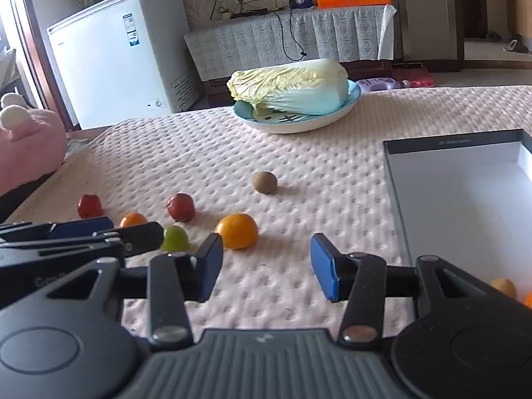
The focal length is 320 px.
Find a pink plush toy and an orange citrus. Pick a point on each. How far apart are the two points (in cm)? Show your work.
Pink plush toy: pixel (10, 152), depth ≈ 42.1 cm
Orange citrus: pixel (238, 231), depth ≈ 27.3 cm
Difference in the image plane ≈ 41.6 cm
Depth difference = 42.1 - 27.3 = 14.8 cm
Straight-line distance = √(difference in the image plane² + depth difference²) = √(41.6² + 14.8²) = 44.2 cm
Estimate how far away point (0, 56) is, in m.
0.963
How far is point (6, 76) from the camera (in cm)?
99.6
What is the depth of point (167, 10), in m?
1.819
